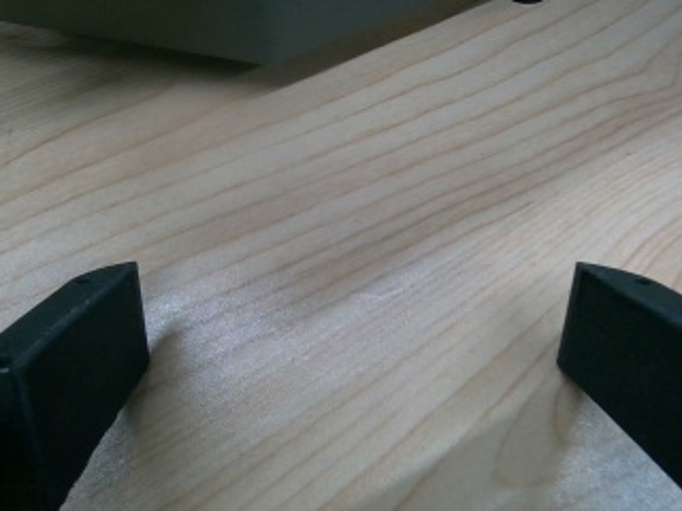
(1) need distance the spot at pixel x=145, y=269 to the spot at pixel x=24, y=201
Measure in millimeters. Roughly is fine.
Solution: About 43 mm
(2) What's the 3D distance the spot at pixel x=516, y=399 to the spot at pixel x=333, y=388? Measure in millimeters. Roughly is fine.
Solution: About 42 mm
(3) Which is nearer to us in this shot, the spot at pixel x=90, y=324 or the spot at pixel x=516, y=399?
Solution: The spot at pixel x=90, y=324
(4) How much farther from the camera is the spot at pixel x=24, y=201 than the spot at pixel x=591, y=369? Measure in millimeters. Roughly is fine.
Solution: About 34 mm
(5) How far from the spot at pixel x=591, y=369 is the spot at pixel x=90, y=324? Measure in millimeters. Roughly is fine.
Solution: About 88 mm
